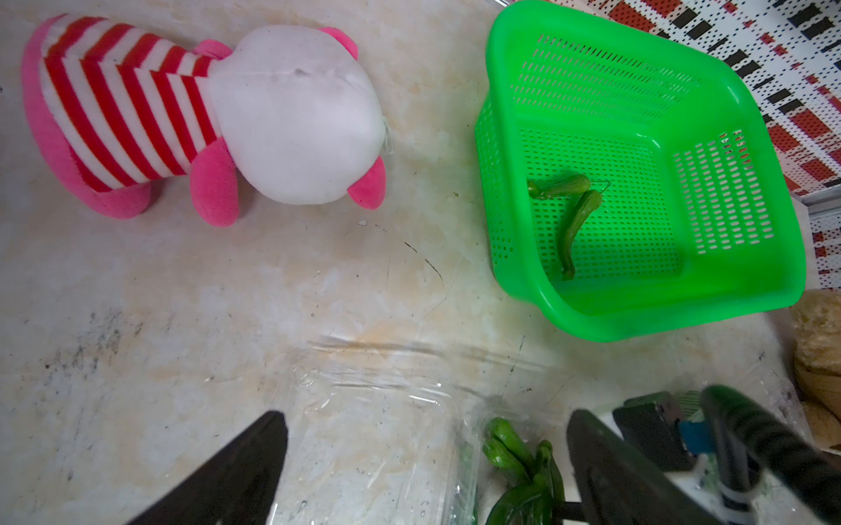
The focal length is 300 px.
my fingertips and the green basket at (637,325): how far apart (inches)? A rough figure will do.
8
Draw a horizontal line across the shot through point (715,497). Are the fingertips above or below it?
above
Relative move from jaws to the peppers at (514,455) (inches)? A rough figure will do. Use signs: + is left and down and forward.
(-3, 6, 3)
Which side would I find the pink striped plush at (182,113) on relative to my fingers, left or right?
left
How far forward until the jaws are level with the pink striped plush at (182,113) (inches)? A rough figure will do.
5
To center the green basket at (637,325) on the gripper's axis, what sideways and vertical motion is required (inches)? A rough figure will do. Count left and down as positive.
(-6, 2)
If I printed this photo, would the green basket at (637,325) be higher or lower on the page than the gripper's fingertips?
higher
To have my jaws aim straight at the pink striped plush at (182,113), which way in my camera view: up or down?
up
